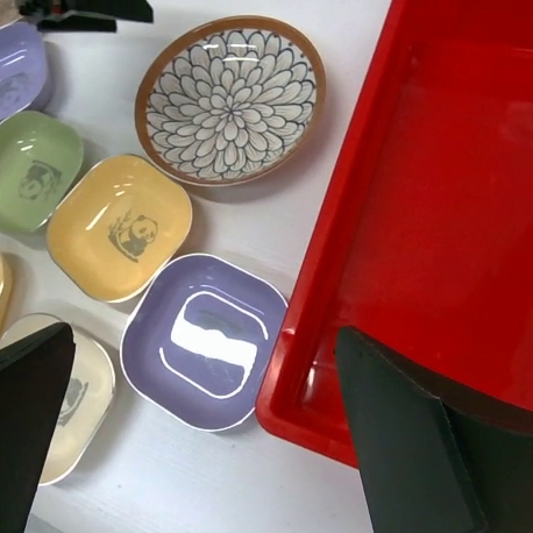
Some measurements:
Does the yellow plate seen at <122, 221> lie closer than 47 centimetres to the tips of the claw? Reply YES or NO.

YES

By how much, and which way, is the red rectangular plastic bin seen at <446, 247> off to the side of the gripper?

right: 8.2 inches

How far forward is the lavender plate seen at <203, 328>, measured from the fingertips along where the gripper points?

approximately 6.6 inches

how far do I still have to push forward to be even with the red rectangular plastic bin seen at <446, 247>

approximately 8.0 inches

